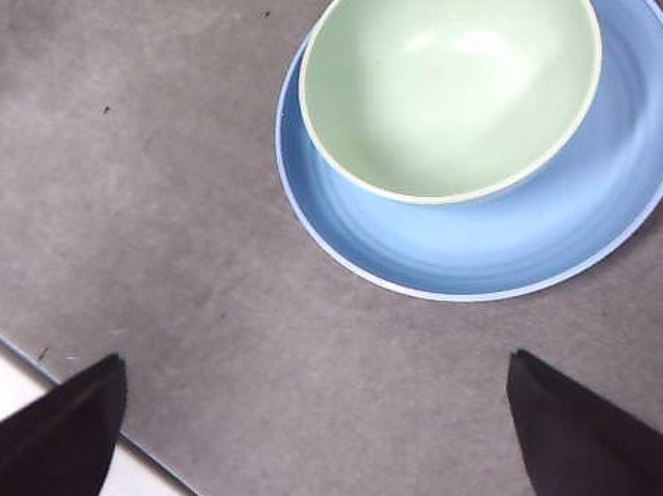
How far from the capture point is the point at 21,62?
0.46 metres

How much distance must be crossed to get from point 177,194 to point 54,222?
0.09 metres

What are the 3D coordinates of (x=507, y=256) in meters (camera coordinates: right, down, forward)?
(0.084, 0.004, 0.318)

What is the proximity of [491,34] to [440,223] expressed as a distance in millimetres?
108

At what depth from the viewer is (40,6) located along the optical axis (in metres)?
0.47

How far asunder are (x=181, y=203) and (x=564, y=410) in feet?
1.04

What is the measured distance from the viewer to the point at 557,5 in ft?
1.01

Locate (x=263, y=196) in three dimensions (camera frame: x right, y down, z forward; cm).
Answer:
(-3.9, -3.0, 37.5)

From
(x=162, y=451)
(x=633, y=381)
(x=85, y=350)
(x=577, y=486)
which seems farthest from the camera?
(x=85, y=350)

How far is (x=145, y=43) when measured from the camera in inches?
16.93

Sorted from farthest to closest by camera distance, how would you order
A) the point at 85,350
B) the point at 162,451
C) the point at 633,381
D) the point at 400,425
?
the point at 85,350
the point at 162,451
the point at 400,425
the point at 633,381

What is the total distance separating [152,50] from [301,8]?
0.340 ft

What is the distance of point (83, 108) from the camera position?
429mm

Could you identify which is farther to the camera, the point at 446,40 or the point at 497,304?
the point at 446,40

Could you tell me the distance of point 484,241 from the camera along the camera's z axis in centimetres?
32.7

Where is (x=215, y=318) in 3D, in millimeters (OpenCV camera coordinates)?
(-64, 39, 361)

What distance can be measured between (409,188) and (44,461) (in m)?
0.26

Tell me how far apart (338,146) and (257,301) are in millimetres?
96

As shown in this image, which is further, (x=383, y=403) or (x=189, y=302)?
(x=189, y=302)

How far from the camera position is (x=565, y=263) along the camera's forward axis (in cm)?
29.8

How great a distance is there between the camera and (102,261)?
0.39m

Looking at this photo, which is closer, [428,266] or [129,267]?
[428,266]

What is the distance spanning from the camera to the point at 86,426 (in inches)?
4.12
